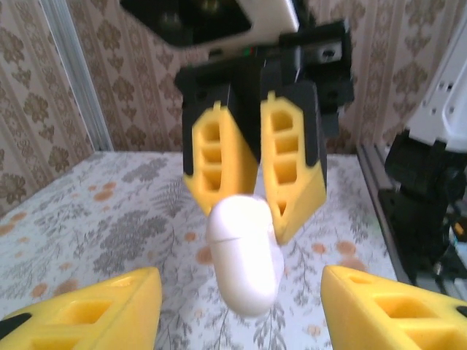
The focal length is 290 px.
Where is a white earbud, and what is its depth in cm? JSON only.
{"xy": [245, 251], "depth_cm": 9.3}
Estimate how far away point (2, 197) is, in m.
0.600
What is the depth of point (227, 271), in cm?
9.4
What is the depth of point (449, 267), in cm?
35.7
